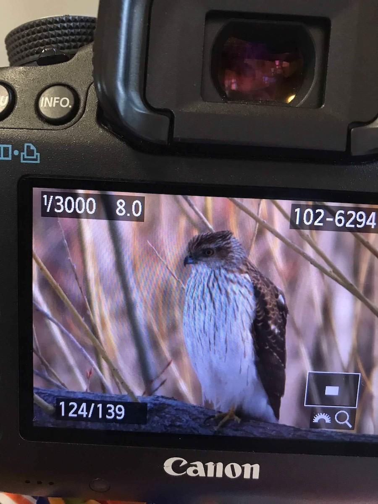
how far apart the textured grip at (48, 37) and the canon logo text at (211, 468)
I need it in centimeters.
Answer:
9.3cm
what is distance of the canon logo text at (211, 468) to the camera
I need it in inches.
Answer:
5.1in
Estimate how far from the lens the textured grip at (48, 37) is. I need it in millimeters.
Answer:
127mm
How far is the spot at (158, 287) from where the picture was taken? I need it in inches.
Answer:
4.9in
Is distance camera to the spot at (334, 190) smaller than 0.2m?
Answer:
yes
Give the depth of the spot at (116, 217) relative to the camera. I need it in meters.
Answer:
0.122m
